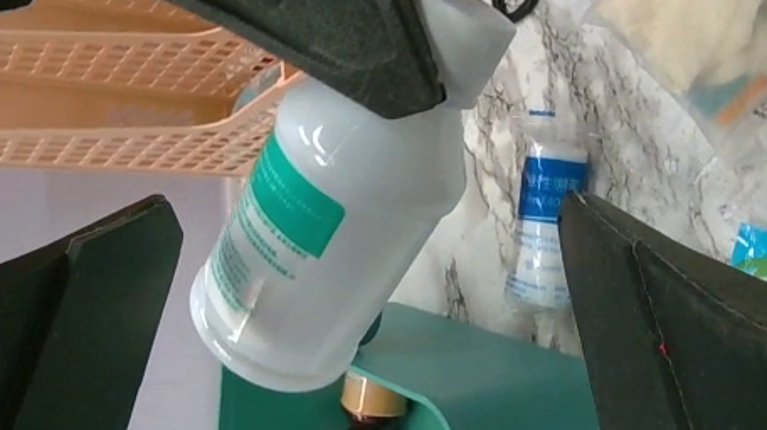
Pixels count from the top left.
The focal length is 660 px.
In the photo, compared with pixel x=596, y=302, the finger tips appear higher.
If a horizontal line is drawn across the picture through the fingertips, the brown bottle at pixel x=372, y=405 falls below it.
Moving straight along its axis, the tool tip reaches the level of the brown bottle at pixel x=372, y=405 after 0.050 meters.
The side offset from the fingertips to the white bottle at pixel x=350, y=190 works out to 0.003 meters left.
